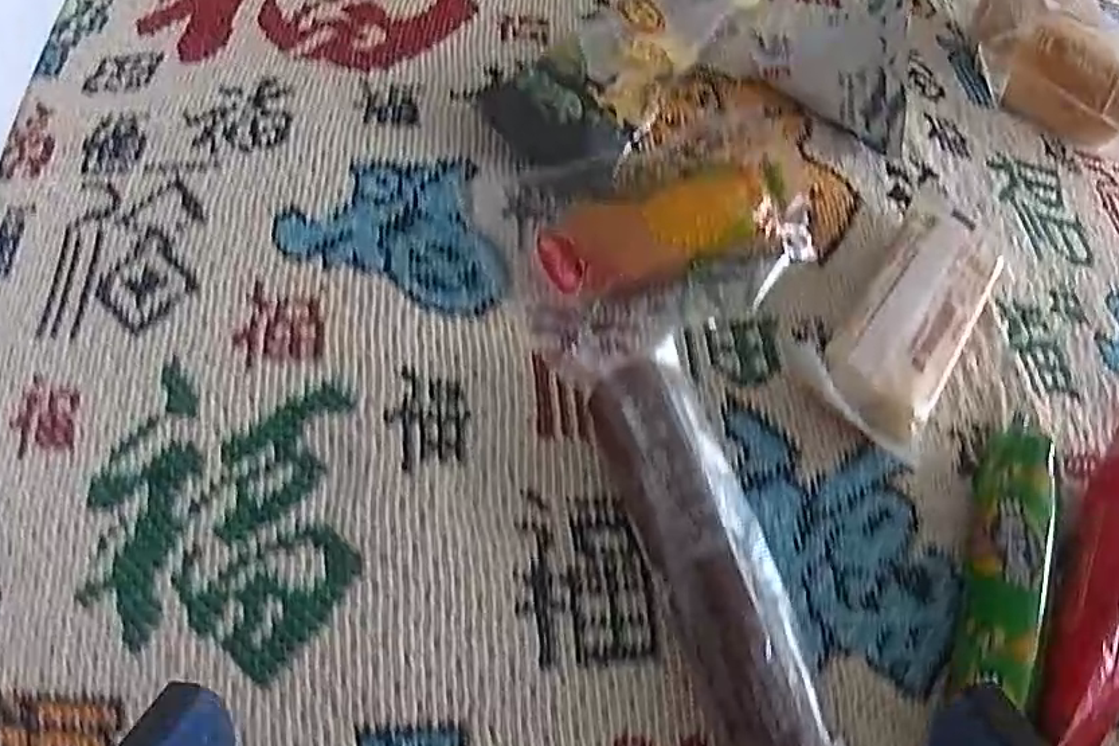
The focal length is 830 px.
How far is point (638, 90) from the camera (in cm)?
23.5
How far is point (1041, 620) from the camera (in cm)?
17.1
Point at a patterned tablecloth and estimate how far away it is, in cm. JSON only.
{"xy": [325, 469], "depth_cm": 17.6}
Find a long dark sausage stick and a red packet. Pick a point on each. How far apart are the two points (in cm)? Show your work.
Long dark sausage stick: pixel (708, 590), depth ≈ 16.6 cm
Red packet: pixel (1111, 590), depth ≈ 17.1 cm
Gap across the image ≈ 10.5 cm
Depth gap = 17.1 - 16.6 = 0.5 cm
Distance = sqrt(gap across the image^2 + depth gap^2) = sqrt(10.5^2 + 0.5^2) = 10.5 cm
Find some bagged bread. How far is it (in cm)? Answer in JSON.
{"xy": [1071, 59], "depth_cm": 26.5}
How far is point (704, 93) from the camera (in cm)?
26.1
